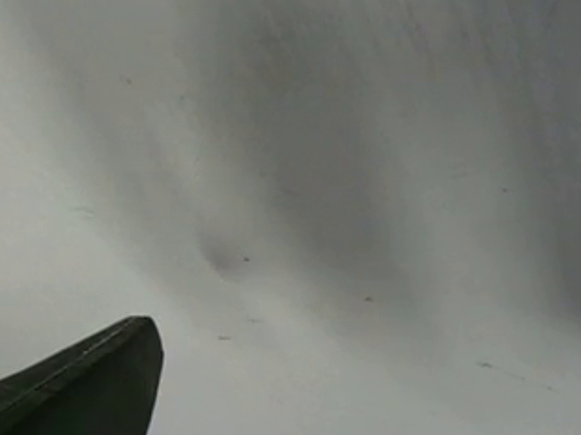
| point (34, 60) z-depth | 13.0 centimeters. |
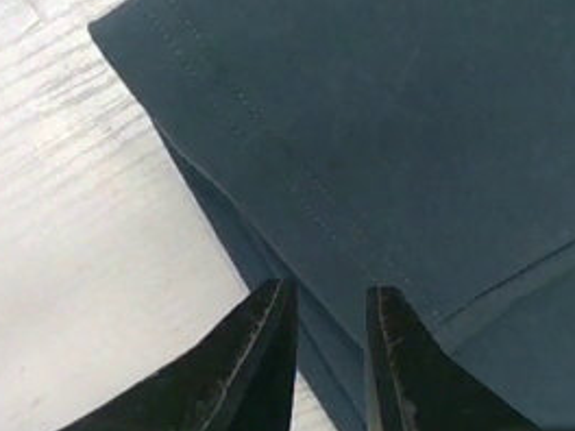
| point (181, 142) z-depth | 22.6 centimeters. |
